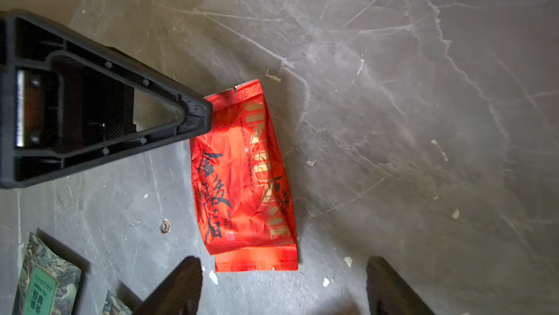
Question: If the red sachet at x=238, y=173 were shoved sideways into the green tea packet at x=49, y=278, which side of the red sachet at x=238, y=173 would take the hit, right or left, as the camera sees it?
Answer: left

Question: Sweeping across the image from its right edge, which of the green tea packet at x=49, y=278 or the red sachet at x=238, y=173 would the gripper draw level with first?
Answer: the red sachet

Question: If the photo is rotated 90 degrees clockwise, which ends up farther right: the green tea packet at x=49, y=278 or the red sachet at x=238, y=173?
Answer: the red sachet

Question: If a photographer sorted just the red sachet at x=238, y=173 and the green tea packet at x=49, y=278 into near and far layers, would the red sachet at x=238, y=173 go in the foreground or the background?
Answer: the foreground

